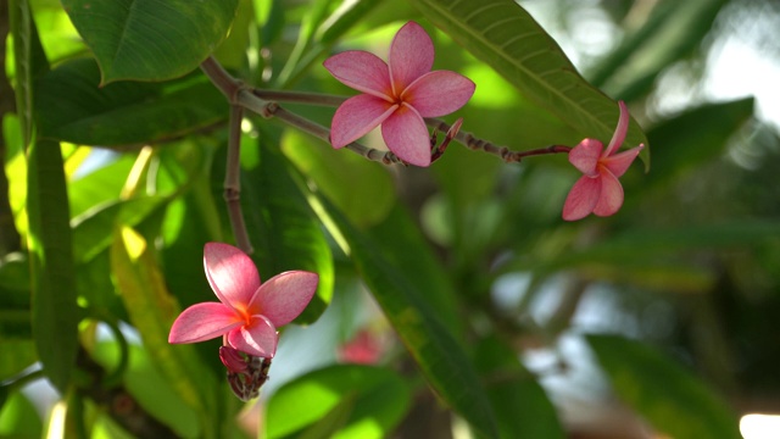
Is the green leaf located at column 51, row 262 set back farther from the camera than the plumeria blossom facing camera located at column 396, row 94? Write 1 for yes and 0 for no. -> 1
Depth-wise, which is further back, the point at column 5, row 294 or the point at column 246, row 96? Answer in a sentence. -> The more distant is the point at column 5, row 294.
Estimate the camera's range to the pink petal with white edge located at column 204, row 323. Roughly is fine. Tell me briefly. -> Close to 693 mm.
